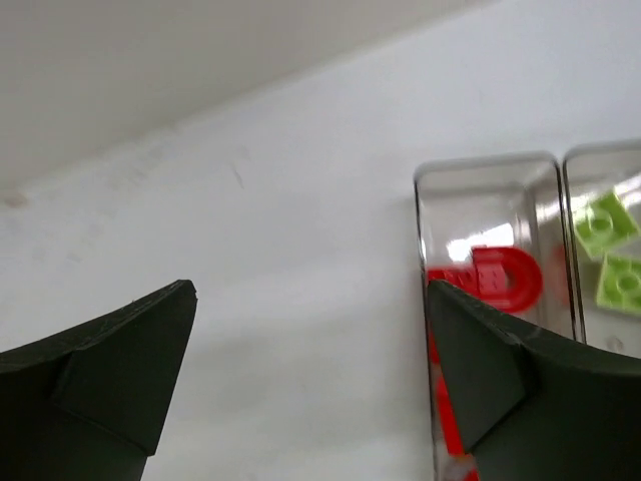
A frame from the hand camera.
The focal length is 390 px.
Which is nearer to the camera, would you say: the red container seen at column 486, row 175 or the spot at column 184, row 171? The red container seen at column 486, row 175
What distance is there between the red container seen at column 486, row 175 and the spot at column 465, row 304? 19.1 cm
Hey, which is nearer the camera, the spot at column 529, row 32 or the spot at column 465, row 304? The spot at column 465, row 304
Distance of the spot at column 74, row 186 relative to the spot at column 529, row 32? 40.3 cm
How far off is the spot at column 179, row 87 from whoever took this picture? 29.1 cm
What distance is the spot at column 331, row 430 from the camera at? 28.7 cm
